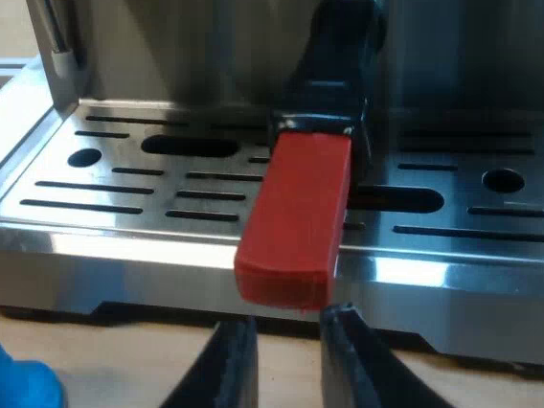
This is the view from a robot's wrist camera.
[request] Guess how far the point at (207, 6) is from the lens. Report lengths in inches. A rough figure will do. Answer in JSON.
[reply] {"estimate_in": 13}
[request] Q: distance between the point at (264, 198) and the point at (486, 173) in inches? A rough figure will do. Answer in JSON.
[reply] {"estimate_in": 7}
[request] what depth is the point at (50, 214) at
Report lengths in inches. A rough figure will do. Answer in JSON.
[reply] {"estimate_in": 12}
